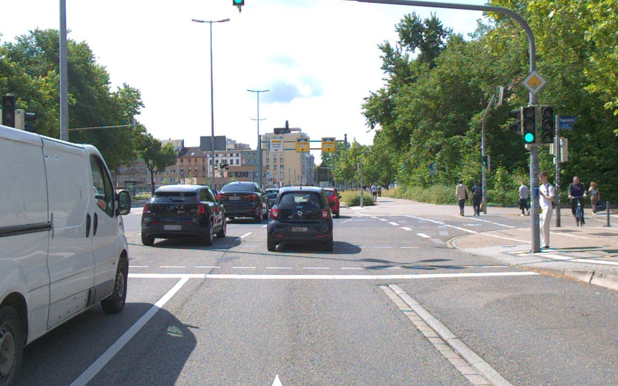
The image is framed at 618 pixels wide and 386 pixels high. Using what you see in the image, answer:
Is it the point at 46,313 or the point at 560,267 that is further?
the point at 560,267

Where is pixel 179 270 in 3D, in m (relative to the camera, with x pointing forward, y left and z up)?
(12.34, 2.41, -1.37)

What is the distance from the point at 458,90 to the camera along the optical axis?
170ft

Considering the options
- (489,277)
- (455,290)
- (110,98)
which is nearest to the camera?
(455,290)

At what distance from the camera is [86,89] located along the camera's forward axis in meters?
67.4

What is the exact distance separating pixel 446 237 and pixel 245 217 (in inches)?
398

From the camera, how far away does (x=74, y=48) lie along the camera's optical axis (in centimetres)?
7053

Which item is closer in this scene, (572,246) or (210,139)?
(572,246)

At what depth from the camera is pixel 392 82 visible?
7650 centimetres

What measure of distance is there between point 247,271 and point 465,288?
418 centimetres

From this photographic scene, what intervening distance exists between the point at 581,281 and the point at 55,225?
8.09 m

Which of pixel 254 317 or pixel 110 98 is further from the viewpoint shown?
pixel 110 98

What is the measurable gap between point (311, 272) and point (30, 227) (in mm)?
7651

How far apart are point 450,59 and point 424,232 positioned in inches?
1212

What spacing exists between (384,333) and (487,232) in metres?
16.2

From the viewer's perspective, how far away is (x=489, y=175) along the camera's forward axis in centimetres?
4528

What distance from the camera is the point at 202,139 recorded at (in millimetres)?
45302

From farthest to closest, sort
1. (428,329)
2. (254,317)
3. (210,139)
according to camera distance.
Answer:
(210,139)
(254,317)
(428,329)

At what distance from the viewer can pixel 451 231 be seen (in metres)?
23.1

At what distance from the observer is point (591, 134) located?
4277cm

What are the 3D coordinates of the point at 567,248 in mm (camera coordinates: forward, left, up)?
(15707, -6055, -1231)

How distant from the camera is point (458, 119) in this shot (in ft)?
174

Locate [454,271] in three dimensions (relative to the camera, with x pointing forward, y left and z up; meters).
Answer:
(12.40, -2.68, -1.38)
